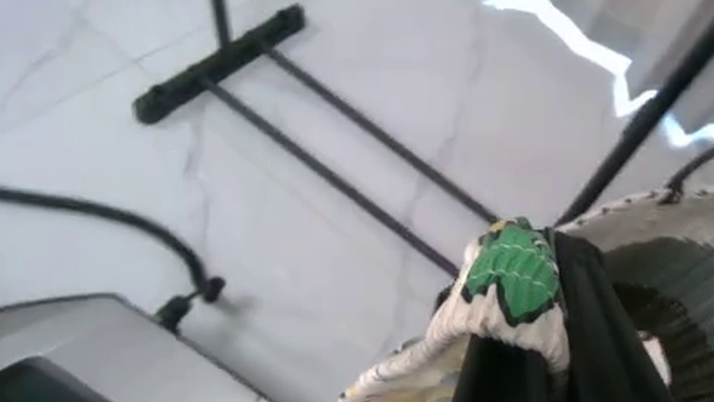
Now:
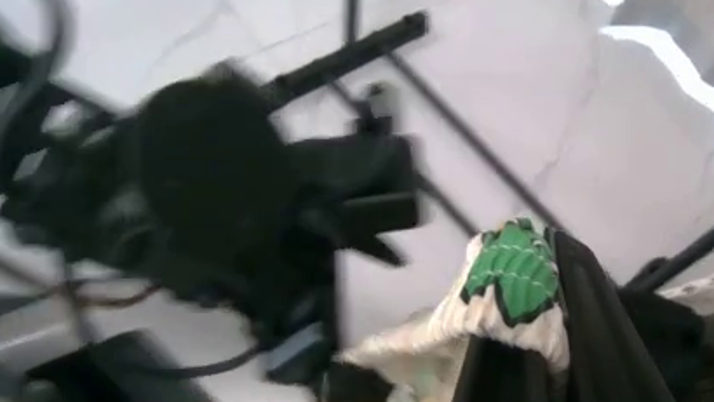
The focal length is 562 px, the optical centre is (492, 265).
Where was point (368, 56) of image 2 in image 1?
[247, 56]
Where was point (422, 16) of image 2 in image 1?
[297, 9]
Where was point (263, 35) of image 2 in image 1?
[131, 48]
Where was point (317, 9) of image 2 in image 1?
[186, 15]
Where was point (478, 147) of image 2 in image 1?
[374, 131]
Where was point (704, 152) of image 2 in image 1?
[598, 108]
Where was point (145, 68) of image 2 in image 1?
[3, 97]
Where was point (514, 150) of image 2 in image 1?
[412, 130]
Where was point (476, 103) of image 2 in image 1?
[366, 89]
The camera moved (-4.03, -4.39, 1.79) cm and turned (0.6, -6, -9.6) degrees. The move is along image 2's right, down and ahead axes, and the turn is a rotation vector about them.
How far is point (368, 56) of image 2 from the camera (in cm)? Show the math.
In image 1: (247, 56)
Lens distortion: small
Without the rotation = (247, 56) rotated by (-0.6, 6, 9.6) degrees = (350, 38)
Disparity in x = 350 − 368 = -18 px
Pixels from centre = 350 − 492 = -142 px
Depth = (focal length × move right − pixels from centre × move ahead) ÷ disparity = (562 × (-4.03) − (-142) × 1.79) ÷ (-18) = (-2264.86 − (-254.18)) ÷ (-18) = -2010.68 ÷ (-18) = 111.7 cm
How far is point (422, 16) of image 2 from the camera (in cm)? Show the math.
In image 1: (297, 9)
Lens distortion: small
Without the rotation = (297, 9) rotated by (-0.6, 6, 9.6) degrees = (404, -1)
Disparity in x = 404 − 422 = -18 px
Pixels from centre = 404 − 492 = -88 px
Depth = (focal length × move right − pixels from centre × move ahead) ÷ disparity = (562 × (-4.03) − (-88) × 1.79) ÷ (-18) = (-2264.86 − (-157.52)) ÷ (-18) = -2107.34 ÷ (-18) = 117.1 cm
